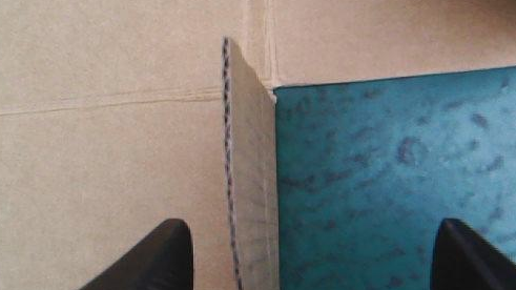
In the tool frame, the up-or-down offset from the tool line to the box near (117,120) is 0.6 cm up.
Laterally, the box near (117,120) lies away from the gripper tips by 7.0 cm to the left.
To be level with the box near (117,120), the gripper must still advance 7.4 cm.
